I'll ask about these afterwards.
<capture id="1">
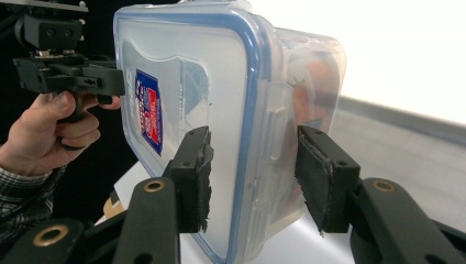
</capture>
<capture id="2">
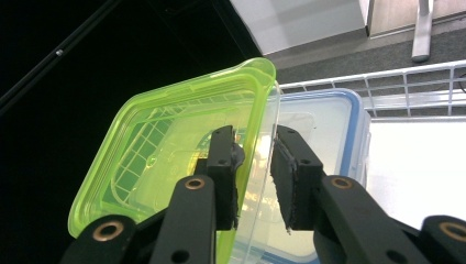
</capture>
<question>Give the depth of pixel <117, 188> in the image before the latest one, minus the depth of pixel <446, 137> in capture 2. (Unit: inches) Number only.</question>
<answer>14.8</answer>
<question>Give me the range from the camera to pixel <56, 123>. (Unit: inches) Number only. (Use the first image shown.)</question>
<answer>10.0</answer>
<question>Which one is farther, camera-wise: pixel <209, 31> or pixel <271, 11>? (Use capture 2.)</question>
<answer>pixel <271, 11></answer>
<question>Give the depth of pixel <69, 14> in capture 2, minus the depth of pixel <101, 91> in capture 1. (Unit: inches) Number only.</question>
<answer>30.5</answer>
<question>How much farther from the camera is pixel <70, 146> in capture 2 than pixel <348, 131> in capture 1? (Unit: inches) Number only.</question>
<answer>26.5</answer>
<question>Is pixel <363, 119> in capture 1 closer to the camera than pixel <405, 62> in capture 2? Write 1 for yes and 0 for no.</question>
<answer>1</answer>
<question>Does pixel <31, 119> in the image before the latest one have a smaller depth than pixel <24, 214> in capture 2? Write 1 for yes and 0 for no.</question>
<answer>1</answer>
